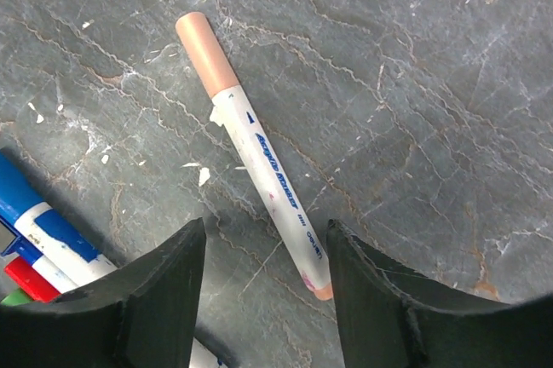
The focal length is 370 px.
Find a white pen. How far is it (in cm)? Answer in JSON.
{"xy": [233, 107], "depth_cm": 14.0}
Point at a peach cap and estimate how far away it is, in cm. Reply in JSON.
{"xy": [200, 43], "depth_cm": 13.7}
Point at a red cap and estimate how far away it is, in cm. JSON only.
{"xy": [20, 271], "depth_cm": 15.5}
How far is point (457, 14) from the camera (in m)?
0.14
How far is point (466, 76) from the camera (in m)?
0.14
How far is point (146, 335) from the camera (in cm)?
7.8
